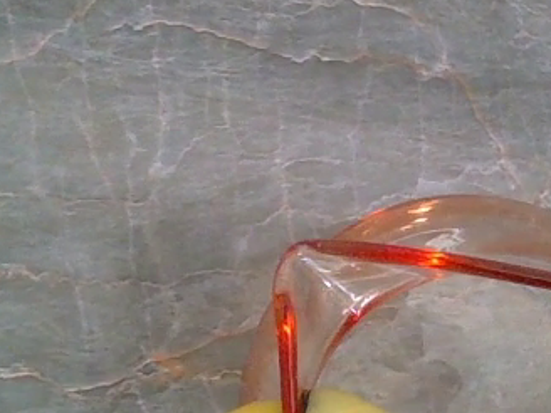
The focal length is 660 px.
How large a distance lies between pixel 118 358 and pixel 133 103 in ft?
0.240

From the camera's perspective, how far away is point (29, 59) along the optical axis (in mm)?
191

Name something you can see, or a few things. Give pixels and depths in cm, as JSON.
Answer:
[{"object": "orange jug", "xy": [472, 370], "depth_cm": 20.1}]

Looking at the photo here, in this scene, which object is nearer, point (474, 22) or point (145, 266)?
point (145, 266)

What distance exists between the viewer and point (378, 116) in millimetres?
205

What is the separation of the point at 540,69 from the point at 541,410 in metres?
0.109

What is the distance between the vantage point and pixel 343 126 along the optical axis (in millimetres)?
203

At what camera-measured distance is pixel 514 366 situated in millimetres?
203

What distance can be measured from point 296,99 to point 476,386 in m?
0.104

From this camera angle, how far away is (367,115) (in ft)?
0.671

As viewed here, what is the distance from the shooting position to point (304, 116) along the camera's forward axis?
0.202m

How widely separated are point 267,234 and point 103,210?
0.048 metres

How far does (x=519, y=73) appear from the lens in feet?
0.700

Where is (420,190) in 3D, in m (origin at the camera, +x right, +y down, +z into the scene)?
(0.045, -0.005, 0.205)

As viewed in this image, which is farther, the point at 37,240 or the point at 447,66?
the point at 447,66

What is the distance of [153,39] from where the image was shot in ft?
0.645

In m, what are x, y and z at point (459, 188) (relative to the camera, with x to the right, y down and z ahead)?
(0.058, -0.006, 0.207)
